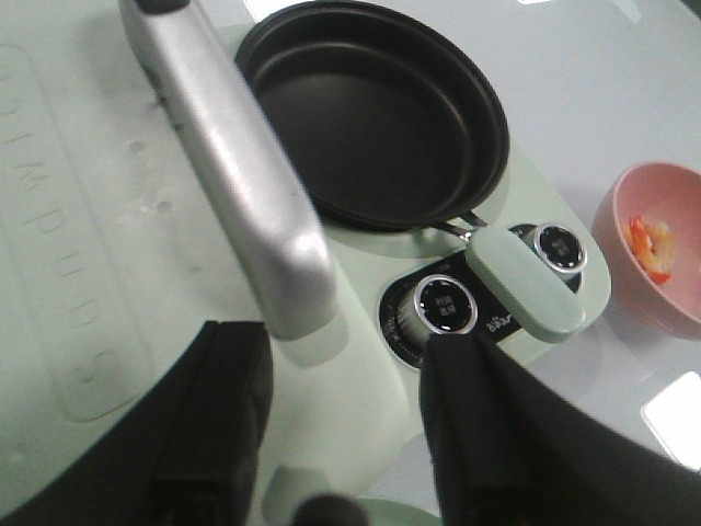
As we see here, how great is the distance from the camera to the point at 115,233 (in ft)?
0.585

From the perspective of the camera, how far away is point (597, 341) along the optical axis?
0.367m

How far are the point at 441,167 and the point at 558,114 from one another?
0.711 feet

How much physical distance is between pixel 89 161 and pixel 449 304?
159mm

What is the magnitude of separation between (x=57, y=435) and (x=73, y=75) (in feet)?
0.417

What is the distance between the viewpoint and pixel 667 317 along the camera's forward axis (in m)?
0.326

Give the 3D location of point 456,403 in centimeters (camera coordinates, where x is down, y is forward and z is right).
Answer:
(2.8, 9.1, 1.8)

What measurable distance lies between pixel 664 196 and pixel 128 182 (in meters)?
0.374

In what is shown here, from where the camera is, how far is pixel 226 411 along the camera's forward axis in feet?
0.277

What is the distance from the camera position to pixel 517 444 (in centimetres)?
8.2

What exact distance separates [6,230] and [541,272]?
0.217 meters

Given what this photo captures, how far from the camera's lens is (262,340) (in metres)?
0.107

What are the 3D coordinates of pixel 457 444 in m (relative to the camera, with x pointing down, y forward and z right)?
(0.032, 0.084, 0.016)

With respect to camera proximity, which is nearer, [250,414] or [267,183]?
[250,414]

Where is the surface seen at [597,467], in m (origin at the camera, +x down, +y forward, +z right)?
(0.029, 0.068, 0.031)

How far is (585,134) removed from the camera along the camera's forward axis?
0.479 metres

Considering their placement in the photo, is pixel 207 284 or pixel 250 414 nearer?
pixel 250 414

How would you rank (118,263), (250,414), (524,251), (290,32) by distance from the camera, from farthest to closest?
(290,32) → (524,251) → (118,263) → (250,414)

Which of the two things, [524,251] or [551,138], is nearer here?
[524,251]

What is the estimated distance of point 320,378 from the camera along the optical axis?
6.61 inches

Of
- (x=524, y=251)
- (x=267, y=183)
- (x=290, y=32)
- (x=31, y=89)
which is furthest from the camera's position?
(x=290, y=32)

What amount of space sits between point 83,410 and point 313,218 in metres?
0.087

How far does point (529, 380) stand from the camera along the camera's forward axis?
0.296 ft
